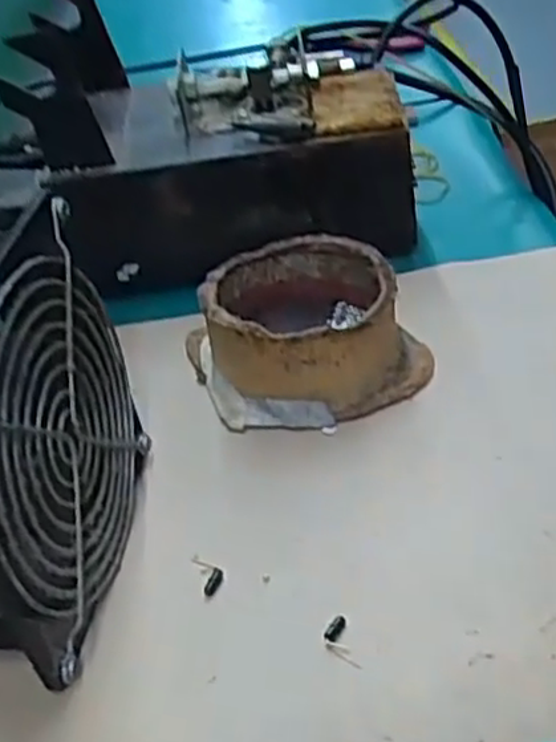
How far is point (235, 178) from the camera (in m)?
0.420
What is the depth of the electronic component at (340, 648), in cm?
28.0
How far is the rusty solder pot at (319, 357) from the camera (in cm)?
38.2
